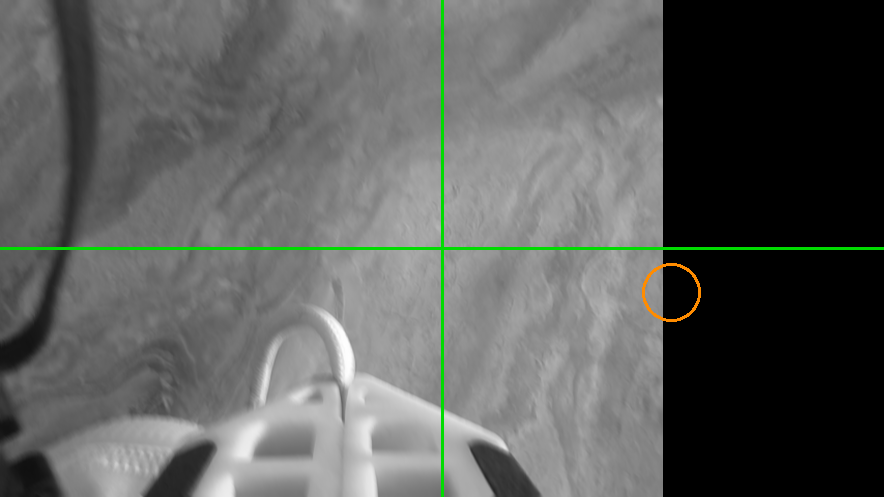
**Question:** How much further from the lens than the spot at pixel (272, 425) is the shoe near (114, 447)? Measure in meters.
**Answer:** around 0.149 m

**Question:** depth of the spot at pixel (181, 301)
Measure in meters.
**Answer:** around 0.255 m

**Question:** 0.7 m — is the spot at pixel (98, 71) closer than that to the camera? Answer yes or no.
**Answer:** yes

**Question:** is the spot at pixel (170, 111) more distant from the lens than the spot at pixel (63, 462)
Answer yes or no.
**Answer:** yes

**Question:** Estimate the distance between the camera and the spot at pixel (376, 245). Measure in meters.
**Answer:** around 0.237 m

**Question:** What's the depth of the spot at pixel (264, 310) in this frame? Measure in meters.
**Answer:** around 0.244 m

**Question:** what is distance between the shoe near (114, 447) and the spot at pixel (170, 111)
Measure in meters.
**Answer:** around 0.214 m

